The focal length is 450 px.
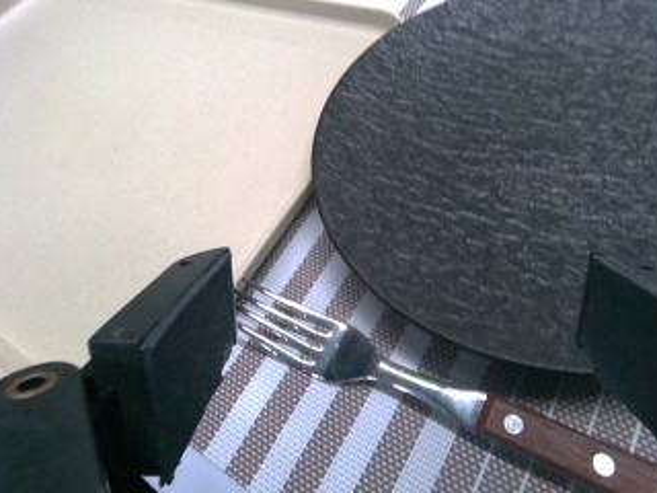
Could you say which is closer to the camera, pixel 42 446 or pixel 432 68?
pixel 42 446

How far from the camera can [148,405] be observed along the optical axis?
6.8cm

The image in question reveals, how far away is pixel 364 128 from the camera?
21.1 cm

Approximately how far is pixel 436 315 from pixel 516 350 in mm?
29

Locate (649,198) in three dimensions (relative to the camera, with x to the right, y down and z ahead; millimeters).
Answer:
(128, -19, 166)

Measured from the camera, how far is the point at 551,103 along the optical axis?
201 mm

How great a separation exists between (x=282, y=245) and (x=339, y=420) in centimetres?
8.3

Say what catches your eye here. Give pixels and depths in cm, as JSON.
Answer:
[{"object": "fork", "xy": [341, 356], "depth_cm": 17.4}, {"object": "beige tray", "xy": [83, 155], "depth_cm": 28.2}, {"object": "dark round textured plate", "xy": [567, 155], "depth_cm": 18.6}, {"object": "striped placemat", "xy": [329, 436], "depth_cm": 16.2}]

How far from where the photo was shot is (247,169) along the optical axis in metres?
0.241

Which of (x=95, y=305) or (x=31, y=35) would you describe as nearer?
(x=95, y=305)

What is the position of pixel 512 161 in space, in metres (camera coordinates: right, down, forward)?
(0.082, -0.038, 0.191)

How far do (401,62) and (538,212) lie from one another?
108 millimetres

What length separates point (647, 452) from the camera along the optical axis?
0.136 metres

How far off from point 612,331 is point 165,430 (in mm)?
83

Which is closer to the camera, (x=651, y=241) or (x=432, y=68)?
(x=651, y=241)

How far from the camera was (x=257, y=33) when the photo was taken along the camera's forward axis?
302 mm

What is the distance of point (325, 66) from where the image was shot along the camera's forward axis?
268 mm

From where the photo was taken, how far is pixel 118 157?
10.72 inches
